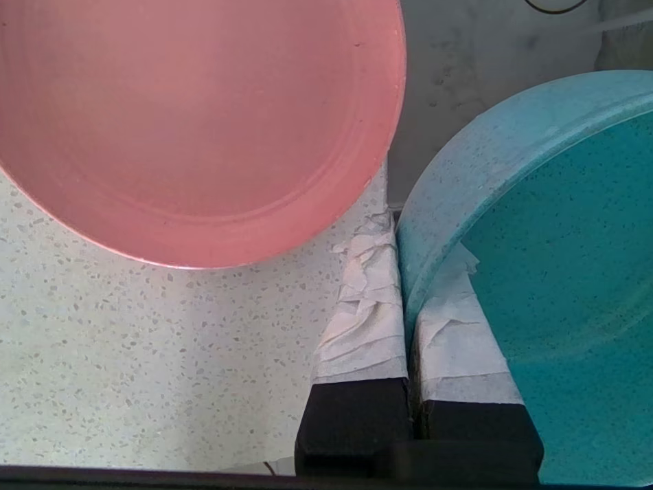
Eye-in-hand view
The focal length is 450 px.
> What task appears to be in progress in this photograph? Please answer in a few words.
Gripping and moving a bowl
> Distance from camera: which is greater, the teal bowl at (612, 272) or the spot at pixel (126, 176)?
The spot at pixel (126, 176) is farther.
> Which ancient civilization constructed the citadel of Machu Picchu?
Machu Picchu was constructed by the Inca civilization.
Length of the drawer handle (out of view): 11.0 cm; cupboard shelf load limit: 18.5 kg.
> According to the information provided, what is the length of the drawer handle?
The drawer handle is 11.0 cm long.
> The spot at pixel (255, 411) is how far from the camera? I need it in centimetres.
31.7 cm.
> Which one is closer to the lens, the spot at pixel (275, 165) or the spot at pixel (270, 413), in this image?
Going with the spot at pixel (275, 165).
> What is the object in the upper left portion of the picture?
It is a round pink dish, resembling a plate or a shallow bowl.
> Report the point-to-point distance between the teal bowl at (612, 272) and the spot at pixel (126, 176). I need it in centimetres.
Approximately 23.3 cm.
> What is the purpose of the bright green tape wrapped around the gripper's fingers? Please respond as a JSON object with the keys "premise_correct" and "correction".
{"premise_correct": false, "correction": "The wrapping on the gripper's fingers is white, not bright green, and its purpose is not shown."}
